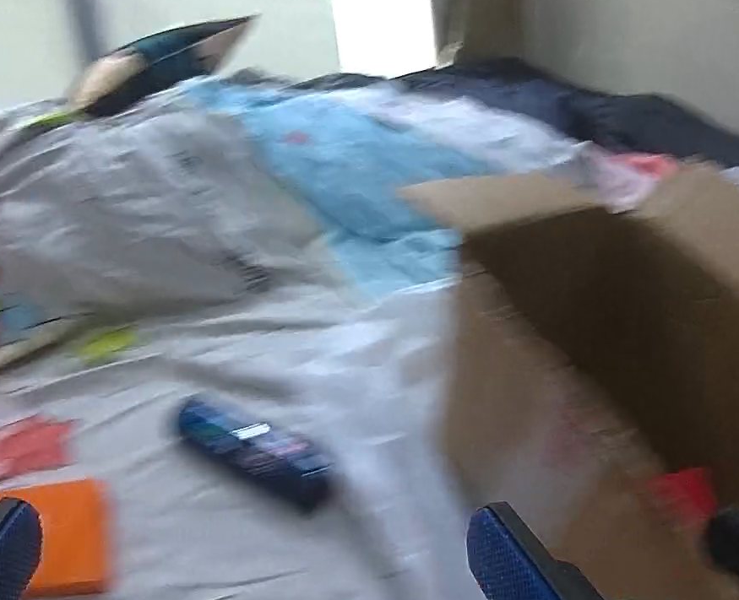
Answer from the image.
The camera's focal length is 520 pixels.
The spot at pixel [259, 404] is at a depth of 40.1 centimetres.
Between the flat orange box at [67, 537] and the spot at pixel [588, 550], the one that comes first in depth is the spot at pixel [588, 550].
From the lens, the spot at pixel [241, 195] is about 57.9 centimetres away.
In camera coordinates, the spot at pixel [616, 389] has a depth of 38.9 centimetres.
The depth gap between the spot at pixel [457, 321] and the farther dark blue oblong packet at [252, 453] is 4.4 centimetres.
